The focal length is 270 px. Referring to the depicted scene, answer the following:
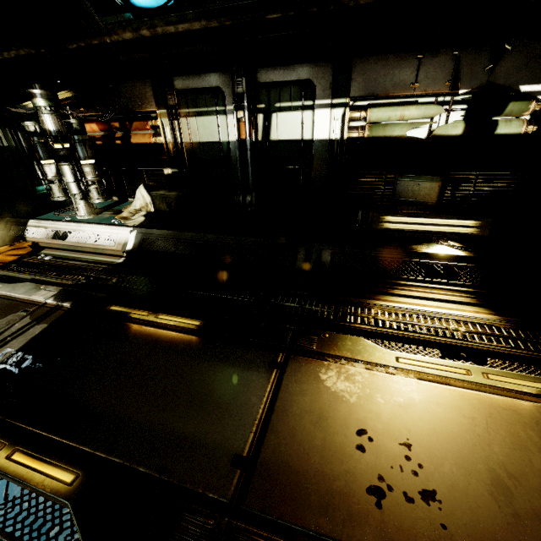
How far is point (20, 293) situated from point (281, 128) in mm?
5267

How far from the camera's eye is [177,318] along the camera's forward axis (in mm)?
3420

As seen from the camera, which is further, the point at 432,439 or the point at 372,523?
the point at 432,439

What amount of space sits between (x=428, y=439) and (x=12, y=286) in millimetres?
5841

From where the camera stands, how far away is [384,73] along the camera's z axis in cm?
453

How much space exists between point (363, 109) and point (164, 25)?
344cm

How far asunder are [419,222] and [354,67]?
287 cm

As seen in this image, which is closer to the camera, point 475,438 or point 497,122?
point 475,438

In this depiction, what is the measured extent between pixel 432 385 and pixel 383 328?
2.56 feet

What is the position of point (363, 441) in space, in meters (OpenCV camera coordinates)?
(0.72, 1.31, 2.07)

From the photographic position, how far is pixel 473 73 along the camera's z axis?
13.8 ft

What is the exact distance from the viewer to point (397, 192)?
14.9 ft

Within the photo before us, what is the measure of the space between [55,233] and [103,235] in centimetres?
497

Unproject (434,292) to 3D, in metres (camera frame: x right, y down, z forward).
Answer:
(2.27, 0.30, 3.75)

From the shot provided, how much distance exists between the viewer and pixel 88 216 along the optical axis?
19.7 feet

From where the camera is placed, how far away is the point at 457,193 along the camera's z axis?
5062 millimetres

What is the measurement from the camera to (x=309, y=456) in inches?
78.5

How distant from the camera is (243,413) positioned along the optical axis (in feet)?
7.57

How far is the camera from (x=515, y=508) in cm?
169

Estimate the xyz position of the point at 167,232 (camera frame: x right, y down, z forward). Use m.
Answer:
(-1.94, -0.71, 5.11)

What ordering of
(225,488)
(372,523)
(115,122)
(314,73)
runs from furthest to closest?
(115,122) → (314,73) → (225,488) → (372,523)

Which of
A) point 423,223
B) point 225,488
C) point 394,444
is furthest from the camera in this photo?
point 423,223

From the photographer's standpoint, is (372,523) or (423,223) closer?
(372,523)
